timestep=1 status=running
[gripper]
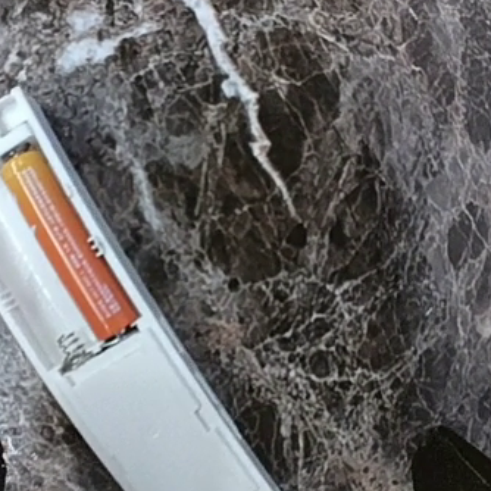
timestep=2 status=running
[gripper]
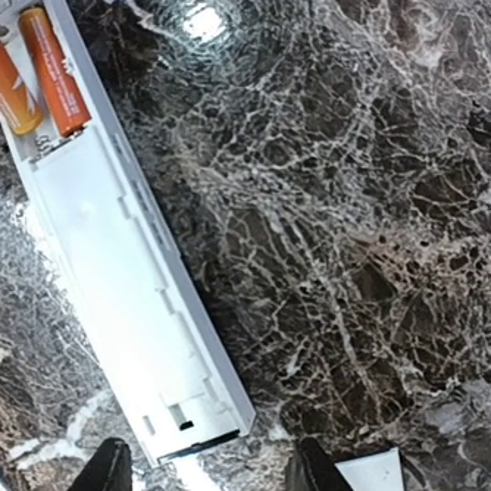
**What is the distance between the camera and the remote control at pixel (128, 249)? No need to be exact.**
13 cm.

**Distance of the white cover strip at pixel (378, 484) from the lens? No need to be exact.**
13 cm.

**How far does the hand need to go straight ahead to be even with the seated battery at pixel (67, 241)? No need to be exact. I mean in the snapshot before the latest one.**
3 cm.

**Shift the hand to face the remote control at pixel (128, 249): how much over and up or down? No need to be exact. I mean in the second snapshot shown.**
Left by 2 cm, up by 2 cm.

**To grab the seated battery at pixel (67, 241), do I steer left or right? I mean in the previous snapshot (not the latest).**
Left.

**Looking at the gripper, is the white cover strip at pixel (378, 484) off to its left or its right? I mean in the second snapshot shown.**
Right.

